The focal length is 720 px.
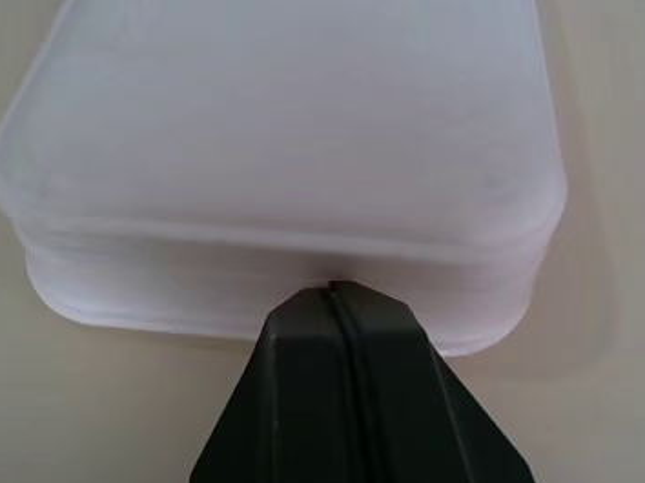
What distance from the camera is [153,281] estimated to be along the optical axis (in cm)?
9.4

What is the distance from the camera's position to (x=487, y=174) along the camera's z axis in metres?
0.10

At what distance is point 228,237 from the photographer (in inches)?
3.46

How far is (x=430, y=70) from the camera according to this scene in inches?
4.27

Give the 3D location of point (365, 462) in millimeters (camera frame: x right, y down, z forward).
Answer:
(4, 19, 62)

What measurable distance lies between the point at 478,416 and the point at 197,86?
0.201 feet

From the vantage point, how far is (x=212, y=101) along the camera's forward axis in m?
0.10

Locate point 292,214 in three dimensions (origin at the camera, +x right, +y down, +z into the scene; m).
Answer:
(-0.004, -0.003, 0.089)

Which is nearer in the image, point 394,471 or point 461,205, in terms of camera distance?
point 394,471

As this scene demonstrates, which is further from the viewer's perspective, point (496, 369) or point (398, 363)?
point (496, 369)

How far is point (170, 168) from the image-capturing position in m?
0.09

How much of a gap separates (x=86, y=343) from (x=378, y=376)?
59 mm

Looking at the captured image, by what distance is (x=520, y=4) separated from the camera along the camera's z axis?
123 millimetres

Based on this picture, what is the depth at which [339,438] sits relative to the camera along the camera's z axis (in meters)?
0.06

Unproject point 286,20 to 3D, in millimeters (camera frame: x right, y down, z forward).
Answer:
(-6, -35, 114)

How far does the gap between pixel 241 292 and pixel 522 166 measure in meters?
0.04

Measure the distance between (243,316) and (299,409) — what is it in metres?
0.04

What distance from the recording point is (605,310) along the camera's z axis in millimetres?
119

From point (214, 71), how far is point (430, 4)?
0.04m

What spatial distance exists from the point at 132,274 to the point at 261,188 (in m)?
0.02
